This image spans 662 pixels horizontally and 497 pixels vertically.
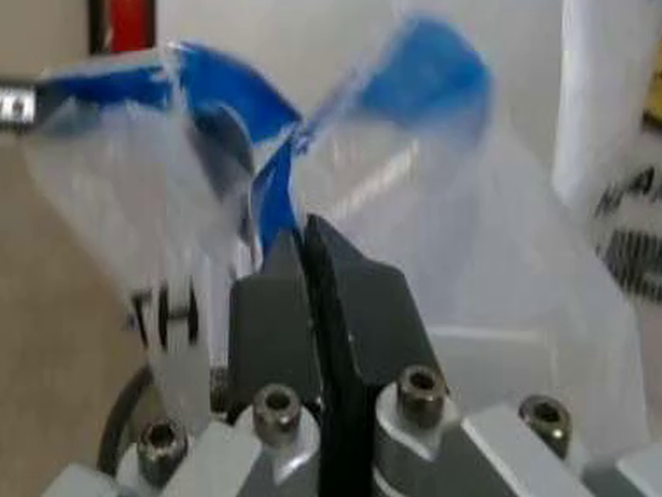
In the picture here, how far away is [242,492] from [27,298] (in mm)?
1070

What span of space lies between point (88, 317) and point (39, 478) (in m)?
0.36

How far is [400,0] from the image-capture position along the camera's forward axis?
559mm

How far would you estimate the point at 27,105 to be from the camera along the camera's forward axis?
26.0cm

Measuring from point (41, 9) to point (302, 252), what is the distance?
1.91 metres

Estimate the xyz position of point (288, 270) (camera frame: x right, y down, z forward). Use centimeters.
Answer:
(-0.9, 0.3, 11.9)

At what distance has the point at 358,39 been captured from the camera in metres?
0.60

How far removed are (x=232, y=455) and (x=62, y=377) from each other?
0.84m

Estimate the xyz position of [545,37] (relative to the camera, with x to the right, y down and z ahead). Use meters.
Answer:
(0.166, -0.124, 0.473)

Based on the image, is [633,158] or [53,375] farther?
[53,375]

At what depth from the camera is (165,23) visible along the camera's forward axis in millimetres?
866

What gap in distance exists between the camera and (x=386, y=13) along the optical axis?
0.57 meters

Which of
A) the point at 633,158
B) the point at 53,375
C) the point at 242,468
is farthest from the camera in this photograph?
the point at 53,375

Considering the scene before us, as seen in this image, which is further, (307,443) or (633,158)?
(633,158)

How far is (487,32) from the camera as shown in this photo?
1.656 feet

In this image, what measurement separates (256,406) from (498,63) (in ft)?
1.52

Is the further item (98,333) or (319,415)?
(98,333)

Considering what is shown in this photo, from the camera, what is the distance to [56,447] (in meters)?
0.68

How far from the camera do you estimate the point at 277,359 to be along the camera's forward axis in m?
0.10

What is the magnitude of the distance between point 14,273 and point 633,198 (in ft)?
3.46

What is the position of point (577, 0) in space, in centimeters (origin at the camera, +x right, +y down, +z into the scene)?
(13.0, -10.0, 32.5)

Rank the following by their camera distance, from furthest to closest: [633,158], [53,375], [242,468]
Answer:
[53,375]
[633,158]
[242,468]

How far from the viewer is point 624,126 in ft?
1.17
